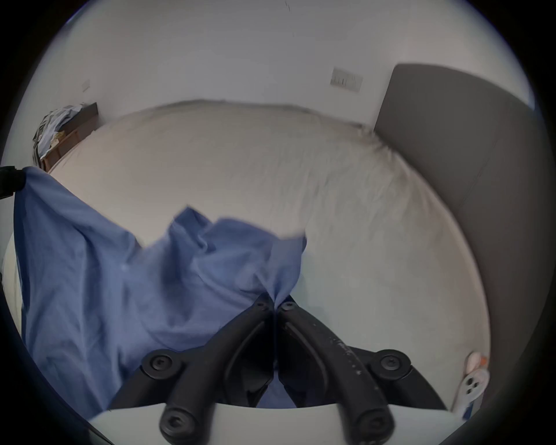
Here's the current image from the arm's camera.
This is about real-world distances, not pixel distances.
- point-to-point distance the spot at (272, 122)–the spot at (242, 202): 42.7 centimetres
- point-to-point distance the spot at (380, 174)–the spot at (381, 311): 36.8 centimetres
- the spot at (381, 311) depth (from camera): 15.0 centimetres
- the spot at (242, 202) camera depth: 22.7 centimetres
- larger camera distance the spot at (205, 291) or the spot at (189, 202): the spot at (189, 202)
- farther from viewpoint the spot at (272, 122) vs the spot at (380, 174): the spot at (272, 122)
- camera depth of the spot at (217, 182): 24.8 centimetres
